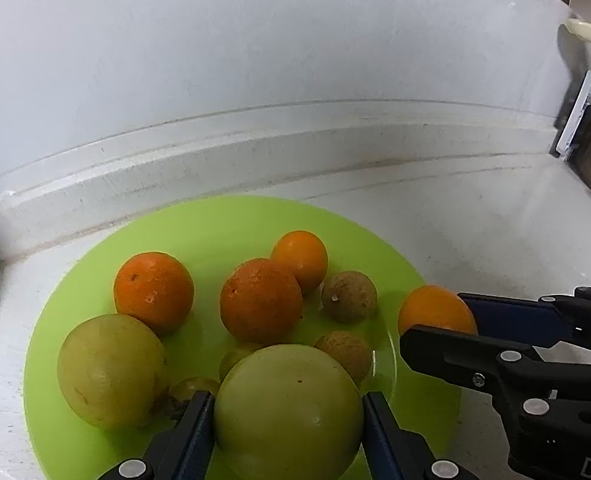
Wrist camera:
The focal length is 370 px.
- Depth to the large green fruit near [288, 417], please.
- 8.6 centimetres
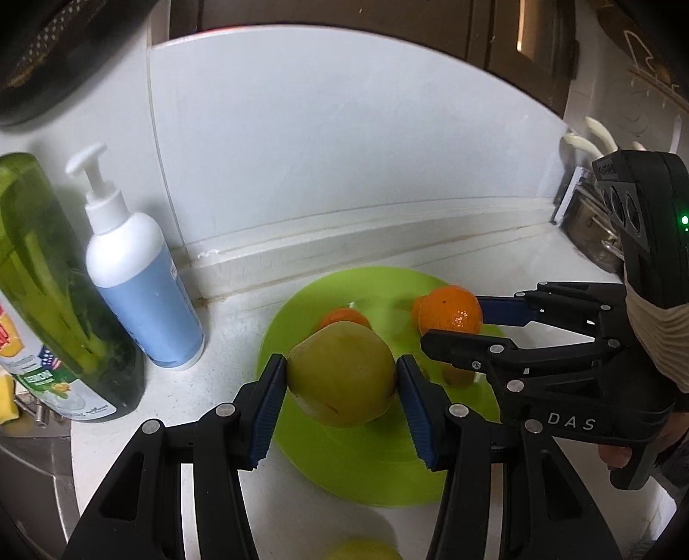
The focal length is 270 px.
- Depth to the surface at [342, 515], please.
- 13.0 centimetres
